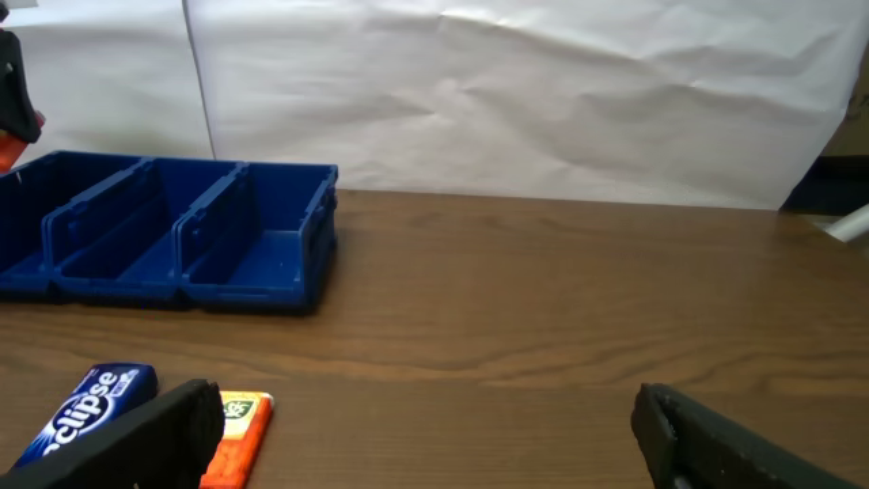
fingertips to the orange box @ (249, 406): 220 mm.
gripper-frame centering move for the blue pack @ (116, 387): Left by 196 mm, then down by 129 mm.
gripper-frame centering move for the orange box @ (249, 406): Left by 116 mm, then down by 143 mm.
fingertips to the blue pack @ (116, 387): 264 mm.
